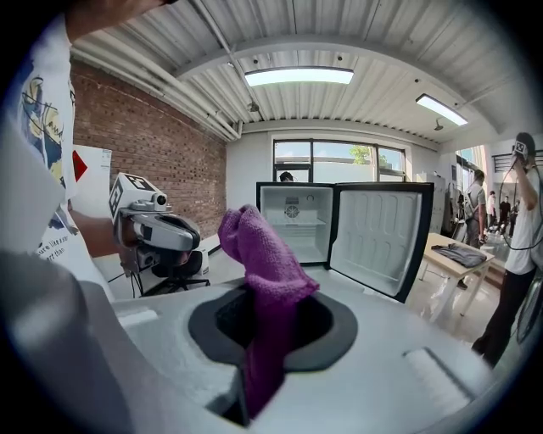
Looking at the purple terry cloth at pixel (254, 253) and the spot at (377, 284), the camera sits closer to the purple terry cloth at pixel (254, 253).
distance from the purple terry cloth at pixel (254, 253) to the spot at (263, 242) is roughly 0.01 m
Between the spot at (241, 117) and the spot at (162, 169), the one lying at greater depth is the spot at (241, 117).
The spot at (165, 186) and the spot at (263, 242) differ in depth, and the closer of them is the spot at (263, 242).
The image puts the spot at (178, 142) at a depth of 1.45 m.
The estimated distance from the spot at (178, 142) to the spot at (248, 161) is 1.58 m.
